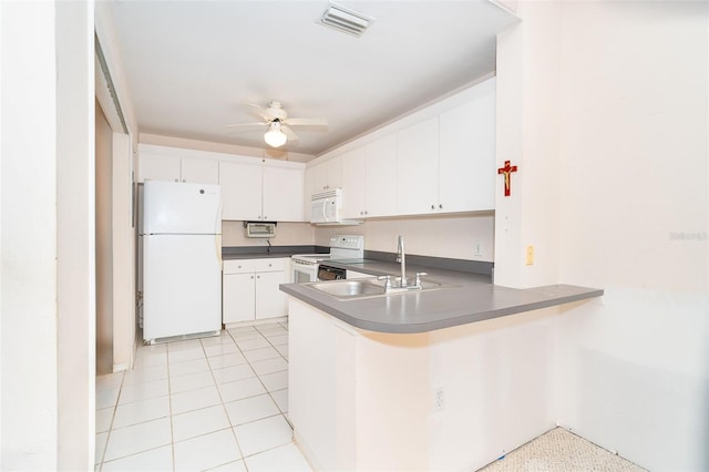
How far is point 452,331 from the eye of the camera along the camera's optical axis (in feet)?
5.01

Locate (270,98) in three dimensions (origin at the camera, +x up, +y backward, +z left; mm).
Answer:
(1209, -2893, 733)

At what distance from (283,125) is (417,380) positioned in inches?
101

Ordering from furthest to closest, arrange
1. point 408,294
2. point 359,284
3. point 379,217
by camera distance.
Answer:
point 379,217 > point 359,284 > point 408,294

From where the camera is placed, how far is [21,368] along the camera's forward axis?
2.58 feet

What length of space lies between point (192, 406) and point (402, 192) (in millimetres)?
2252

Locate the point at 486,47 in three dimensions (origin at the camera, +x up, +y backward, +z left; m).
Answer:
(1.21, -2.11, -0.85)

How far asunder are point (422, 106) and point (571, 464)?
2.82 meters

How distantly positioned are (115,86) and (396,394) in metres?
2.38

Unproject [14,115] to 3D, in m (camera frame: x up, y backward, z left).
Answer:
(0.28, -0.77, 0.80)

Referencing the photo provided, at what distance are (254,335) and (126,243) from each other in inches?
64.7

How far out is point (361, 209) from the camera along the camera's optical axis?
11.3ft

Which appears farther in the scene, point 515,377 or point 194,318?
point 194,318

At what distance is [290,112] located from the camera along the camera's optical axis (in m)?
3.23

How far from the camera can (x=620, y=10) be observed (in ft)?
5.70

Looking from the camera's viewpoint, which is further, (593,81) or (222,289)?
(222,289)

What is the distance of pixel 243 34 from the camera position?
2.00 m

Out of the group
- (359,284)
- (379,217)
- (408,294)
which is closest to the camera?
(408,294)

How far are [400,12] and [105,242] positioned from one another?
2800mm

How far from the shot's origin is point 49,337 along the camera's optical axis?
82cm

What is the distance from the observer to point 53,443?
0.82m

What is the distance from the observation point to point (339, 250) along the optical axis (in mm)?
4328
